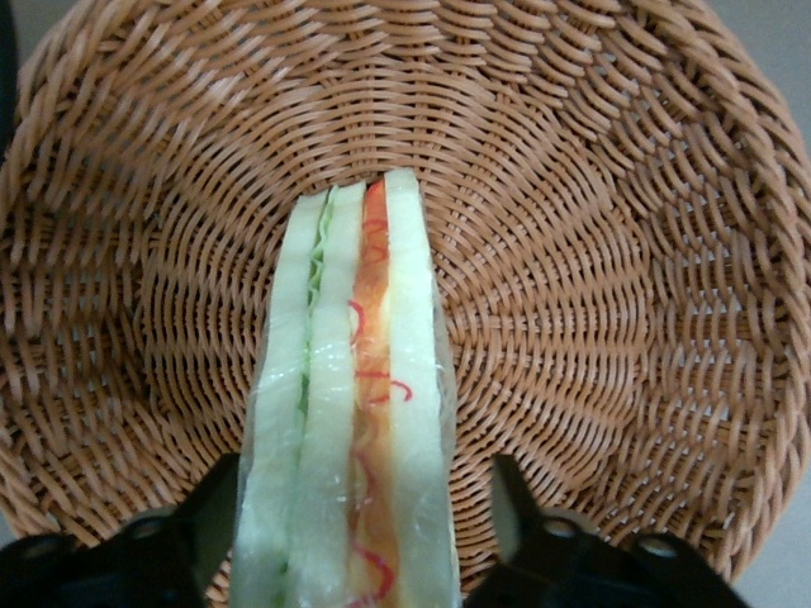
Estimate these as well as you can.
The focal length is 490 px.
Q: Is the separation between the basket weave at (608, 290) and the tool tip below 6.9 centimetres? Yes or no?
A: No.
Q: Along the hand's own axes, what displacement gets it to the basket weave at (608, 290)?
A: The gripper should go 3.7 inches to the right, 2.1 inches up and 1.8 inches forward.
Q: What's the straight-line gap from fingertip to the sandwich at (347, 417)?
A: I'd put it at 1.8 inches.
